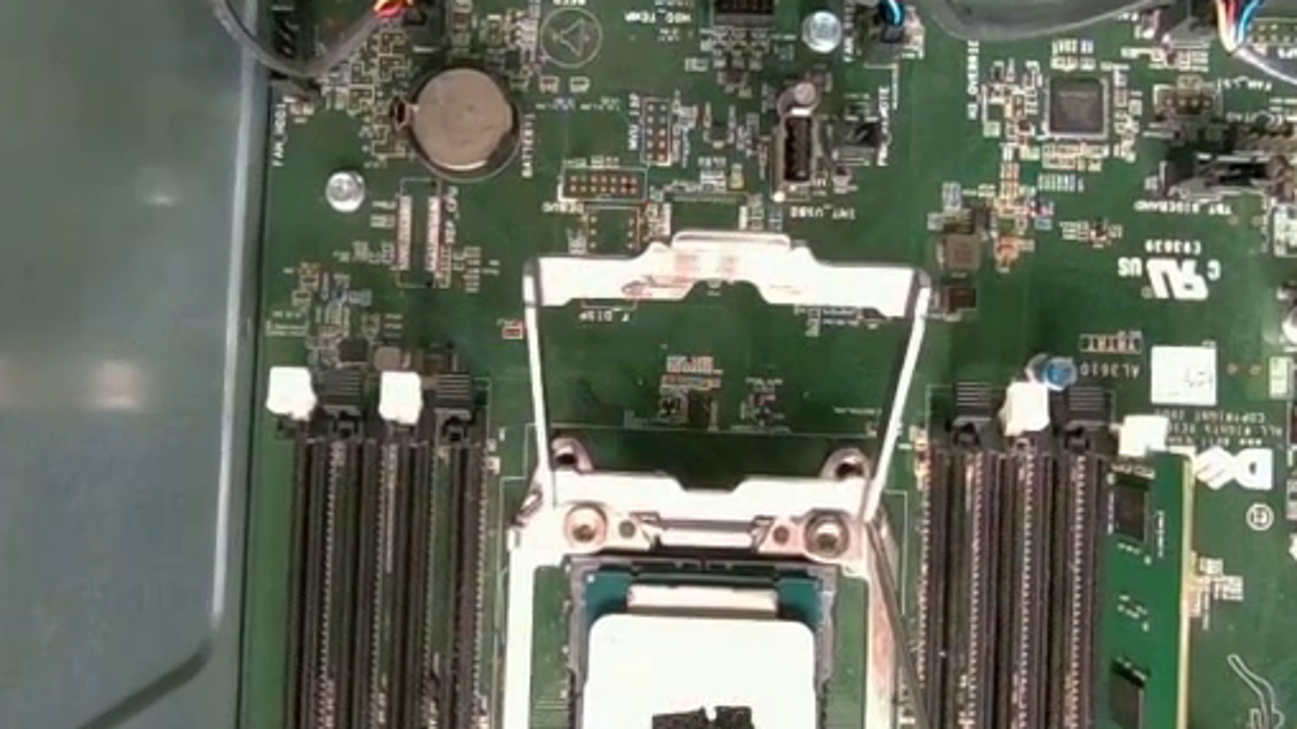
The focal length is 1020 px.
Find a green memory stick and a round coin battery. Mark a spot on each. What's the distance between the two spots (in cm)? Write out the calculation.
Green memory stick: at (1135, 664), depth: about 18.0 cm
Round coin battery: at (462, 115), depth: about 19.7 cm
Offset across the image: about 16.0 cm
Depth offset = 19.7 - 18.0 = 1.7 cm
Straight-line distance = sqrt(offset across the image^2 + depth offset^2) = sqrt(16.0^2 + 1.7^2) = 16.1 cm
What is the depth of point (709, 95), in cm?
20.3
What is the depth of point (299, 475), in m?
0.195
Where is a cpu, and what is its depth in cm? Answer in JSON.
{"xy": [666, 674], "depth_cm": 18.9}
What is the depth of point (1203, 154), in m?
0.190
